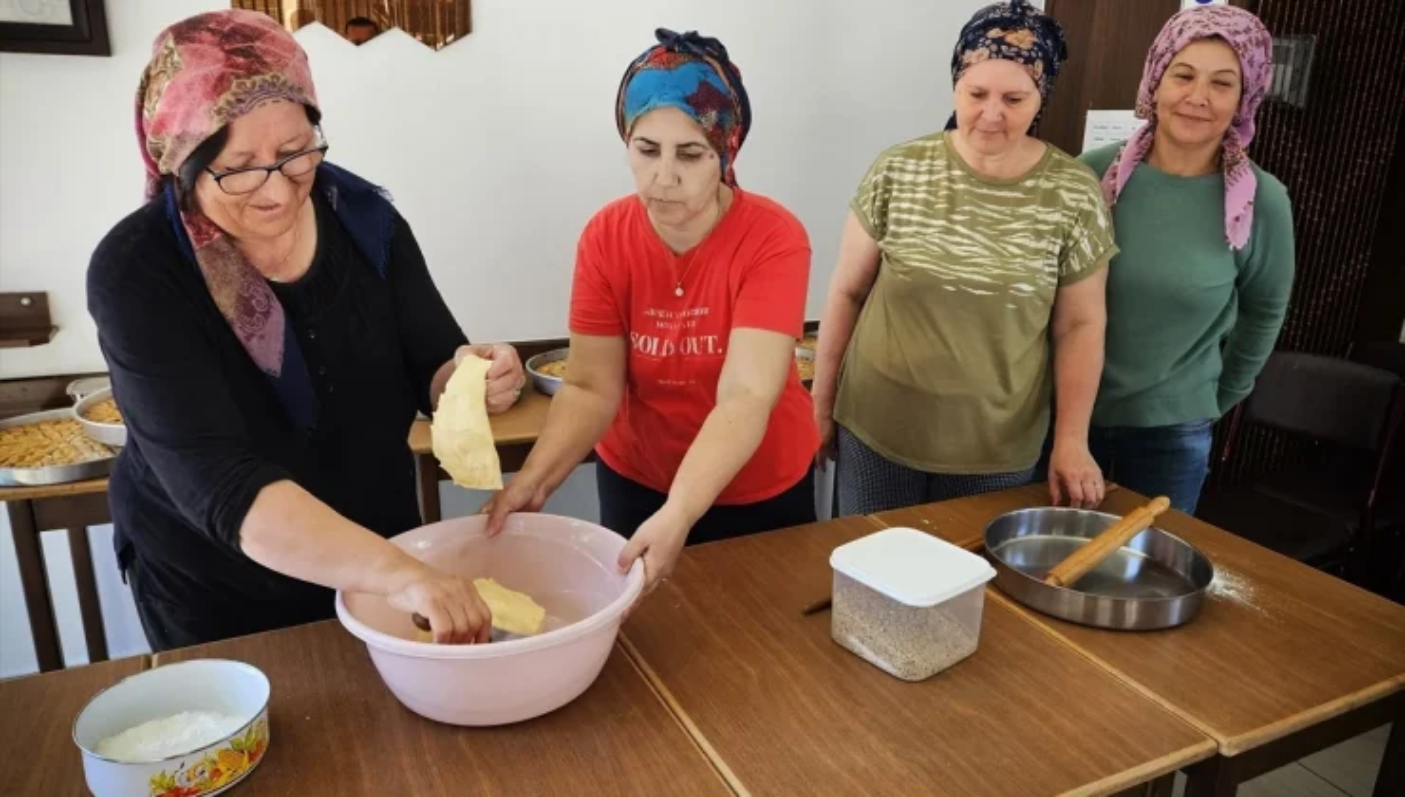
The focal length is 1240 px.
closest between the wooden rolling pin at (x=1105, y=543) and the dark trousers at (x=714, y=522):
The wooden rolling pin
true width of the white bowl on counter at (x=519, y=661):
1.2 feet
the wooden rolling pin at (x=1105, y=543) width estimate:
0.1 feet
